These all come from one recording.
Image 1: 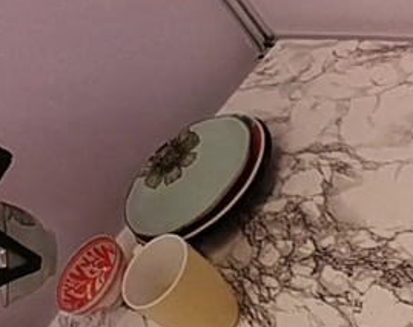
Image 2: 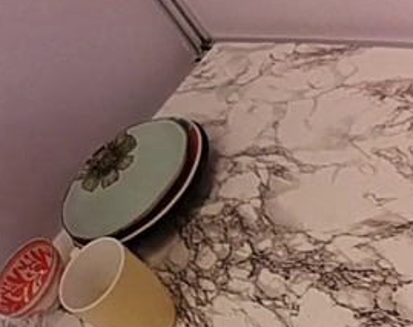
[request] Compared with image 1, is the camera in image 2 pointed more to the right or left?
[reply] right
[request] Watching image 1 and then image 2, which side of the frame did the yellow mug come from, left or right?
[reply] right
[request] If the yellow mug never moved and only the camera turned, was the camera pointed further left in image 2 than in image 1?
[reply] no
